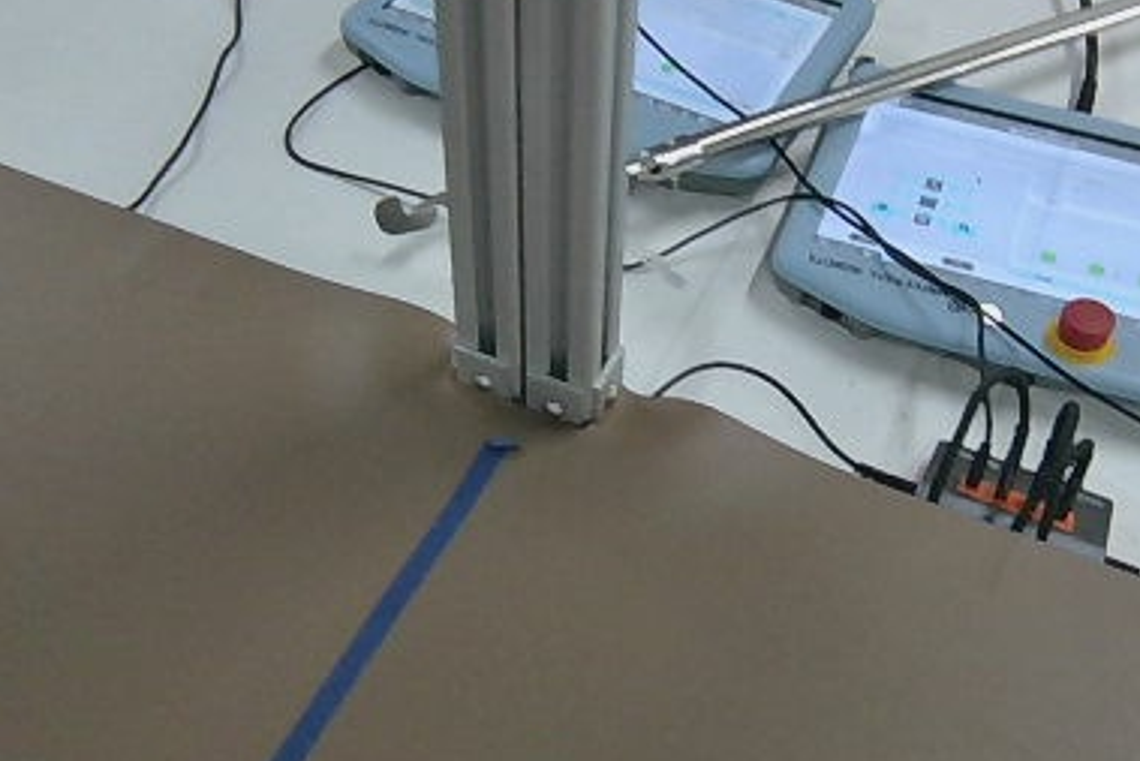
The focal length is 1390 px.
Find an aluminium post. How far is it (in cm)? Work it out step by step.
Pixel: (530, 28)
Edges: (437, 45), (633, 45)
Apparent span = 633 - 437 = 196 px
Real span ≈ 6.6 cm
Depth = focal length · real span / apparent span = 1390 · 6.6 / 196 = 46.8 cm
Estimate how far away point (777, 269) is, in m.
0.77
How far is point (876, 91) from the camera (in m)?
0.86
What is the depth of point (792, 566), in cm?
55.0
